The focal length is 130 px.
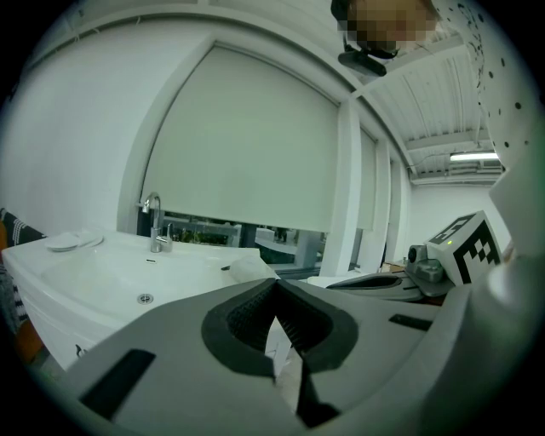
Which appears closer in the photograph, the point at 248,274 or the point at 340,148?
the point at 248,274

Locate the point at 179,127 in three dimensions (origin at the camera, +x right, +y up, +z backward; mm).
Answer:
(-588, 572, -590)

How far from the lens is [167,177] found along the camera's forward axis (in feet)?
1.99

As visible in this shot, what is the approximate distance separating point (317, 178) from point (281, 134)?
1.568 feet

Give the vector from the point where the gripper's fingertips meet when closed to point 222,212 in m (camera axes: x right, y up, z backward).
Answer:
(-0.329, 0.095, -0.663)

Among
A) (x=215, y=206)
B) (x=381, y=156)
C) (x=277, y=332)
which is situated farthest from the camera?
(x=381, y=156)

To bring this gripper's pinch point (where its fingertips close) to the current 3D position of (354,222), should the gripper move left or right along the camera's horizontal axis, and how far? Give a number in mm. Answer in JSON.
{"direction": "right", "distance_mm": 780}

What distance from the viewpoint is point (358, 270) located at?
5.383ft

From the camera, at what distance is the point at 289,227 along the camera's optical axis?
3.269 feet

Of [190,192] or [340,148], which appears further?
[340,148]

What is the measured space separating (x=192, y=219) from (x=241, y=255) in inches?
32.10

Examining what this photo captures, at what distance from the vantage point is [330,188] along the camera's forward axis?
1159 mm

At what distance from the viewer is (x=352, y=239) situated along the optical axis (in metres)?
1.15

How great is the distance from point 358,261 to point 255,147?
209.9 centimetres

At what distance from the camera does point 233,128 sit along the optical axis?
2.417ft

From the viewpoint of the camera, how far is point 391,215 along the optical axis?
2034 mm

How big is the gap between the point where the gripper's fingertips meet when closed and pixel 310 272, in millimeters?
1440

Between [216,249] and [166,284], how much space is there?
30.0cm

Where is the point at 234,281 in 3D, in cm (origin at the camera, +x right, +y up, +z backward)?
(-13.8, -21.9, -41.4)

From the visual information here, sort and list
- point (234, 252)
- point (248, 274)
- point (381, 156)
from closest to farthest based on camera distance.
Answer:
point (248, 274) → point (234, 252) → point (381, 156)

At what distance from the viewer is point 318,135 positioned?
1045 mm

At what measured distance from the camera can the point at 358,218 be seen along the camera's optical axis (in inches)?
57.82

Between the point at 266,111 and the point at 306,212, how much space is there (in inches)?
34.35

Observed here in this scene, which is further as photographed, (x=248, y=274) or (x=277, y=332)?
(x=248, y=274)

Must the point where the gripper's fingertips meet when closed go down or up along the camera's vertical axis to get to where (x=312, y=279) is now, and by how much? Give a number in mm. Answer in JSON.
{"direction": "down", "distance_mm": 368}

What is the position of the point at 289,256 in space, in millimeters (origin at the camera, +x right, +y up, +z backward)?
(204, -483, -1602)

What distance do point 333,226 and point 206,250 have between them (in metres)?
1.09
